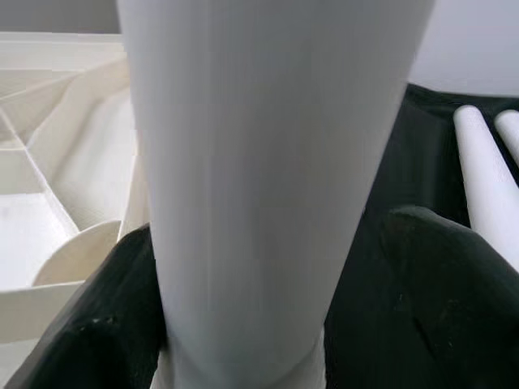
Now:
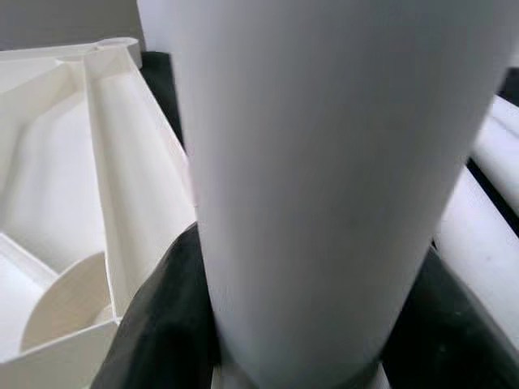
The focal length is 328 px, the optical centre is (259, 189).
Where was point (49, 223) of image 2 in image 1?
[93, 187]
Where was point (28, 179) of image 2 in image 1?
[88, 147]
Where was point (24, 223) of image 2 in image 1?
[74, 183]
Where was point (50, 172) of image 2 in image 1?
[108, 144]
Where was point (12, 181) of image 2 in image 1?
[76, 145]
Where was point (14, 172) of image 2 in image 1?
[79, 138]
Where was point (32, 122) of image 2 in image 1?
[106, 98]
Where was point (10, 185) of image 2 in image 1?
[72, 149]
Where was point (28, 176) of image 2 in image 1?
[89, 144]
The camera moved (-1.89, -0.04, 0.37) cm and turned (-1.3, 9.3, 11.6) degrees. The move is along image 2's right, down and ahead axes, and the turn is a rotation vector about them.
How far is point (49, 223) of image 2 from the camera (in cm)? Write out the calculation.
Match in image 1: (93, 187)
Lens distortion: small
With the camera's turn undone = (93, 187) rotated by (1.3, -9.3, -11.6) degrees = (23, 222)
Parallax in x = 23 − 49 = -26 px
Pixels from centre = 23 − 259 = -236 px
Depth = (focal length × move right − pixels from centre × move ahead) / parallax = (328 × (-1.89) − (-236) × 0.37) / (-26) = (-619.92 − (-87.32)) / (-26) = -532.6 / (-26) = 20.5 cm
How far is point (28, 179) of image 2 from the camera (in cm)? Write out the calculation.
Match in image 1: (88, 147)
Lens distortion: small
With the camera's turn undone = (88, 147) rotated by (1.3, -9.3, -11.6) degrees = (7, 179)
Parallax in x = 7 − 28 = -21 px
Pixels from centre = 7 − 259 = -252 px
Depth = (focal length × move right − pixels from centre × move ahead) / parallax = (328 × (-1.89) − (-252) × 0.37) / (-21) = (-619.92 − (-93.24)) / (-21) = -526.68 / (-21) = 25.1 cm
